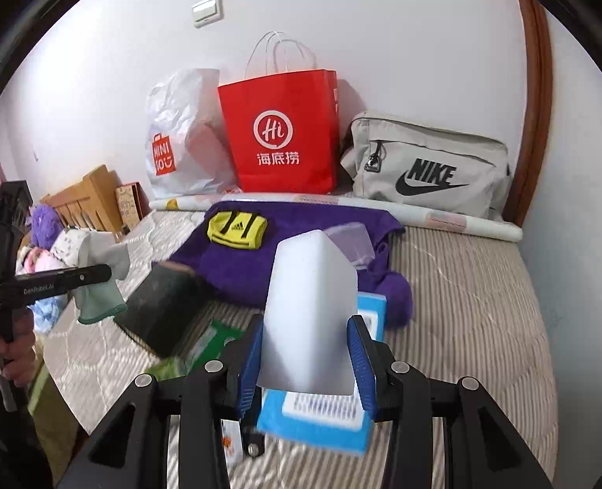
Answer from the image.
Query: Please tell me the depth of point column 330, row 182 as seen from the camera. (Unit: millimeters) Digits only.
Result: 500
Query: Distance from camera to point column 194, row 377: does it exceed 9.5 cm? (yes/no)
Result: no
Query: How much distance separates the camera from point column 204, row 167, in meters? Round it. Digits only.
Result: 0.51
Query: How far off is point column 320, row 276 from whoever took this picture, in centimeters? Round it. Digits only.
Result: 10
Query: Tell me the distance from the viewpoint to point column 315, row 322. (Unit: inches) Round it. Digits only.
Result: 4
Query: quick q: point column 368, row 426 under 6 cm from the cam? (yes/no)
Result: no
